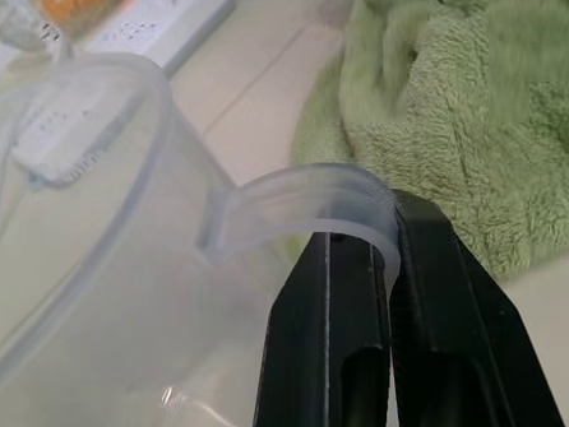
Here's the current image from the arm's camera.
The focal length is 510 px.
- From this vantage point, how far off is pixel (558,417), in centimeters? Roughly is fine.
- Roughly 6 cm.
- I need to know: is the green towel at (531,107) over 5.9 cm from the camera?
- yep
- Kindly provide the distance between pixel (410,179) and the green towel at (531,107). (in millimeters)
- I'd say 43 mm.
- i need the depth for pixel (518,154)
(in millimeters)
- Maybe 145 mm.
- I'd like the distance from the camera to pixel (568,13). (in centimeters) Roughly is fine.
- Its depth is about 14 cm.
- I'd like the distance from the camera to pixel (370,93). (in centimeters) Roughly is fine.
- It's 18 cm away.
